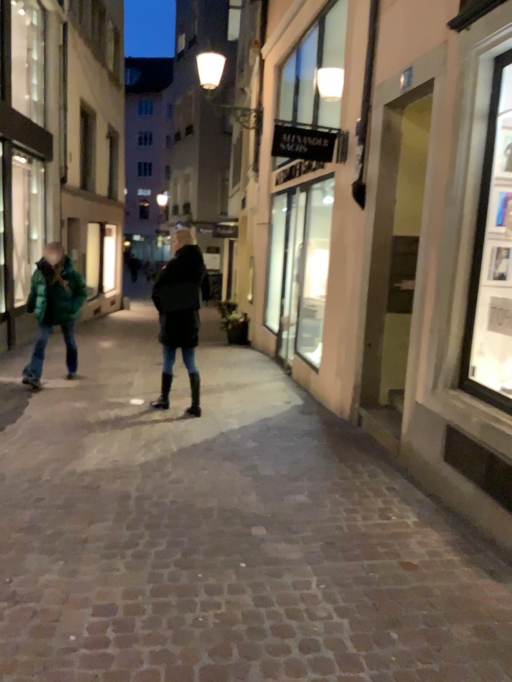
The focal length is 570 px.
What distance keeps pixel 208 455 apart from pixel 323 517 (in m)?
1.26

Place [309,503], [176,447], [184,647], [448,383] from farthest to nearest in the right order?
1. [176,447]
2. [448,383]
3. [309,503]
4. [184,647]

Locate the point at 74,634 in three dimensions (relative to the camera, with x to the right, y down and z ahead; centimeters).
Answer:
(-67, 112, 212)

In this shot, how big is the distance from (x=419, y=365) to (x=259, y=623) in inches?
87.1

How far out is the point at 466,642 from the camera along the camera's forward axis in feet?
7.00

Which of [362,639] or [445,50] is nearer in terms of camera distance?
[362,639]

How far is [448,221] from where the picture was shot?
357cm

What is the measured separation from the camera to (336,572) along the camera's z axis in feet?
8.54

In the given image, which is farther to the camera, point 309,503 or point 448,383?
point 448,383

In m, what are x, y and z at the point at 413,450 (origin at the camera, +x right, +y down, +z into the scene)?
(1.08, 0.80, 3.89)

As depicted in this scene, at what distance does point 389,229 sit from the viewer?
4.90 m

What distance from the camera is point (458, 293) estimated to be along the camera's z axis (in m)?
3.56

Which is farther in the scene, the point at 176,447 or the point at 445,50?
the point at 176,447

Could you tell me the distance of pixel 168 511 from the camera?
3209mm

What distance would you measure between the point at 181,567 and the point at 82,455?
1711mm

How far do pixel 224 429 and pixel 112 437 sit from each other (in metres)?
0.96

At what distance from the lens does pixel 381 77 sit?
4680 mm

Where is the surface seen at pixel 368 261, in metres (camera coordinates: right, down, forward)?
(0.98, -0.63, 4.93)

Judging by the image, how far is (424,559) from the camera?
275cm

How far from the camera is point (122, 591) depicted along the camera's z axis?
2.40 m

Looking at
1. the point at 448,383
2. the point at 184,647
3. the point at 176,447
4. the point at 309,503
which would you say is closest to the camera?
the point at 184,647

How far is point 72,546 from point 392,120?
393cm

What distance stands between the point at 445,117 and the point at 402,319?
183 centimetres
